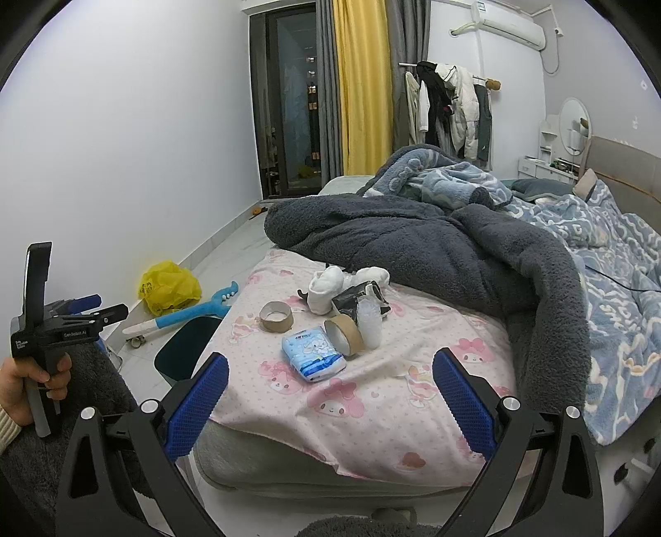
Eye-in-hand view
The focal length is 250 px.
Q: The spot at pixel x=448, y=364 to the spot at pixel x=471, y=424, how far?
[A] 3.1 cm
[B] 10.5 cm
[C] 5.7 cm
[D] 1.7 cm
A: [A]
Q: Next: the spot at pixel x=348, y=78 or the spot at pixel x=448, y=364, which is closer to the camera?
[A] the spot at pixel x=448, y=364
[B] the spot at pixel x=348, y=78
A: [A]
Q: camera to the spot at pixel x=160, y=161 distance pls
[A] 213.7 cm
[B] 55.7 cm
[C] 109.1 cm
[D] 418.7 cm
A: [C]
Q: Is the camera more than 370 cm away from the spot at pixel x=251, y=124?
[A] Yes
[B] No
A: [B]
